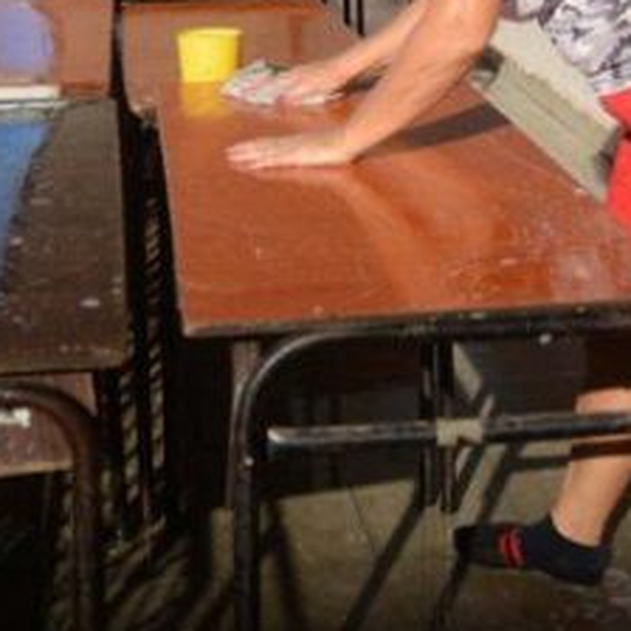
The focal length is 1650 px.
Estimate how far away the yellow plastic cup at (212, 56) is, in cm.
357.8
